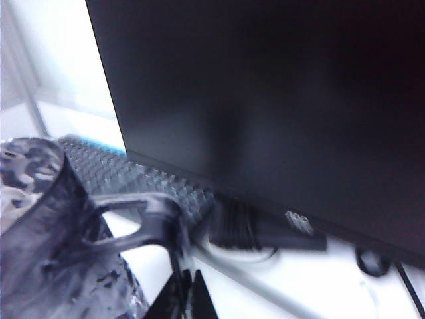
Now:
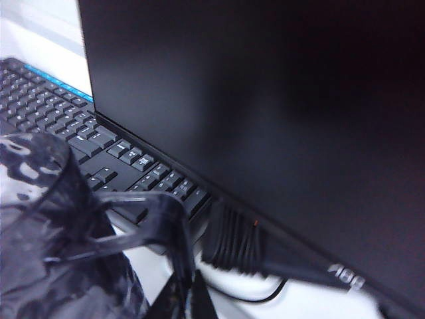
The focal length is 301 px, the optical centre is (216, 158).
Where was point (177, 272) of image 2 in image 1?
on the gripper
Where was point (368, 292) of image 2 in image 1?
[313, 227]
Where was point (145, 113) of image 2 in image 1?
[154, 140]
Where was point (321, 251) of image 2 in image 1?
[278, 206]
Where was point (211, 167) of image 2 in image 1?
[199, 165]
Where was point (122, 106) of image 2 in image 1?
[140, 140]
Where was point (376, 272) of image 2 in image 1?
[311, 208]
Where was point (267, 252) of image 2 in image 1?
[257, 228]
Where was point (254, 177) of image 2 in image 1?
[224, 163]
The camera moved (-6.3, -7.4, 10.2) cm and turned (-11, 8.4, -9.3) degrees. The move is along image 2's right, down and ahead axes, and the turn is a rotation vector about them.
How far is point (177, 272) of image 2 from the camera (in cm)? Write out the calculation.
Match in image 1: it moves with the camera, so can't triangulate
Depth: about 9.1 cm
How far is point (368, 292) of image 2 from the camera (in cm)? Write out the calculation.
Match in image 1: (313, 227)
Lens distortion: small
Without the rotation = (313, 227) rotated by (11, -8.4, 9.3) degrees = (257, 177)
Parallax in y = 177 - 292 = -115 px
Pixels from centre = 177 - 158 = 19 px
Depth = (focal length * move down - pixels from centre * move ahead) / parallax = (301 * (-7.4) - 19 * 10.2) / (-115) = (-2227.4 - 193.8) / (-115) = -2421.2 / (-115) = 21.1 cm
